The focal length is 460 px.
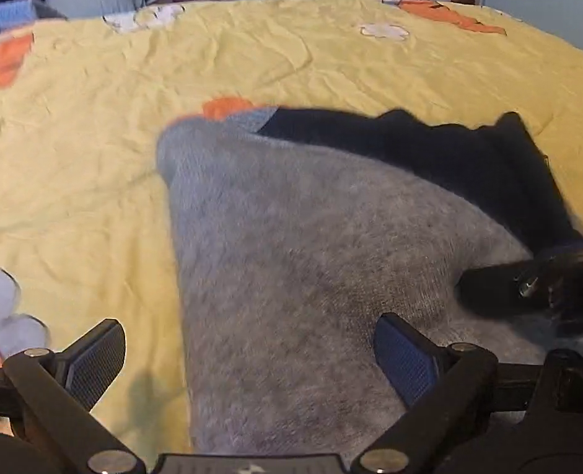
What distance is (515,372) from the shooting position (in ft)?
0.30

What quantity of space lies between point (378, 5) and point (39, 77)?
43.2 cm

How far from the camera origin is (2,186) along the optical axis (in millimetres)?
241

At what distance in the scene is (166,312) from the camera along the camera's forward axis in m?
0.18

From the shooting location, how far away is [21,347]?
153mm

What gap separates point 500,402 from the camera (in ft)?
0.30

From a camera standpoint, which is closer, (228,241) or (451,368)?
(451,368)

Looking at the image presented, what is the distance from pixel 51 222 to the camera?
0.21 metres

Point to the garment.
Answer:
[319,274]

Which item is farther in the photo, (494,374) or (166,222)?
(166,222)

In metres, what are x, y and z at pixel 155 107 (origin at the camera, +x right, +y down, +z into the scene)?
(-0.098, -0.094, 0.318)

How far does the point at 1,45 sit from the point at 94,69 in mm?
183

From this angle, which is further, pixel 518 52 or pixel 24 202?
pixel 518 52

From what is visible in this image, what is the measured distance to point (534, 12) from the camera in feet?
3.33

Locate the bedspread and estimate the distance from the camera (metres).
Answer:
(9, 150), 0.272 metres

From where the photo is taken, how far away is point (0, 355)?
150 mm

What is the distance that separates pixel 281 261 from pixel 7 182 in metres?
0.19

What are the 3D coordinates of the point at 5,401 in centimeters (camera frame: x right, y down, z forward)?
(-5.9, 3.6, 8.0)

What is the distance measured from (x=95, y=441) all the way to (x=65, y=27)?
542mm
